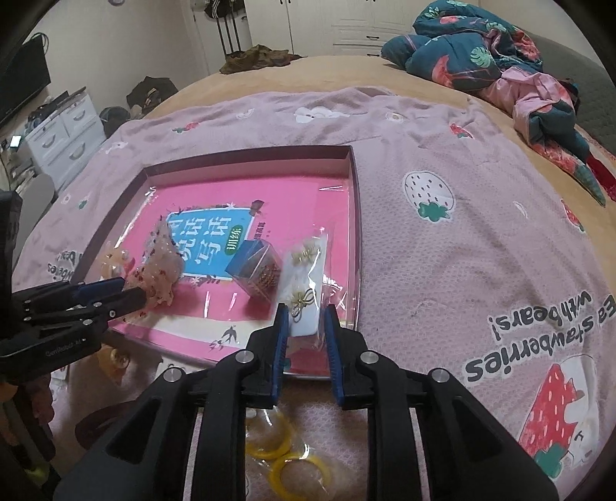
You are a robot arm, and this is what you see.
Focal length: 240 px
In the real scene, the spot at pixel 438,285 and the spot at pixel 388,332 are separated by 5.7 cm, point to point.
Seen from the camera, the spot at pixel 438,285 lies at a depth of 16.6 cm.
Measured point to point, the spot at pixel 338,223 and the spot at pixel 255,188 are 11.2 cm apart.
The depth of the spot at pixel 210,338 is 16.7 cm.
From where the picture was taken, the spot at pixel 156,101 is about 143.7 cm away.
